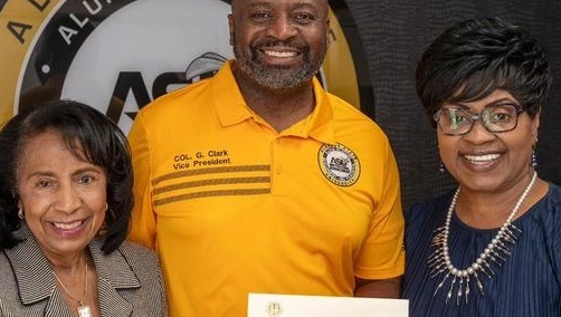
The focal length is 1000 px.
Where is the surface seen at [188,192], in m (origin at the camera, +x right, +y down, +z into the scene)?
(-0.24, 0.09, 2.60)

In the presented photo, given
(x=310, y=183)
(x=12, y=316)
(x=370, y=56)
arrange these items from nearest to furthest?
(x=12, y=316) → (x=310, y=183) → (x=370, y=56)

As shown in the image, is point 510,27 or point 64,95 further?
point 64,95

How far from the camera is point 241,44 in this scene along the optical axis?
270 cm

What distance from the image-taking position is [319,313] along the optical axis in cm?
230

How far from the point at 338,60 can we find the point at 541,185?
3.79ft

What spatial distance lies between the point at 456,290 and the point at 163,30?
1.29 metres

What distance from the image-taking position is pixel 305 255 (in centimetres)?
262

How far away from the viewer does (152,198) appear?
2.64 metres

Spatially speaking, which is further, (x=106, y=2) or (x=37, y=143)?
(x=106, y=2)

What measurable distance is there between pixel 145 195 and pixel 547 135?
196 centimetres

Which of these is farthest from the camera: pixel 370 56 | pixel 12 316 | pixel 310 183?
pixel 370 56

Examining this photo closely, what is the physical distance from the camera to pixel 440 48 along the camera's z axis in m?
2.46

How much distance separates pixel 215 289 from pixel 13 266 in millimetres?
534

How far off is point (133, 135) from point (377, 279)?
2.54ft

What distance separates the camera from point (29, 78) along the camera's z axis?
2.95 m

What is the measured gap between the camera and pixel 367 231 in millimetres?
2699

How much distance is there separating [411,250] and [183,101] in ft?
2.45

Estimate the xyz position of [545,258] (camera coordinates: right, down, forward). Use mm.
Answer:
(622, 234, 2350)

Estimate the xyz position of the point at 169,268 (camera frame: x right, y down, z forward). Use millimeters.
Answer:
(-290, 287, 2603)

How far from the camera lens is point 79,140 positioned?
232 cm

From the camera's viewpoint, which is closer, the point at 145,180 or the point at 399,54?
the point at 145,180

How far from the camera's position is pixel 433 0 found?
371 centimetres
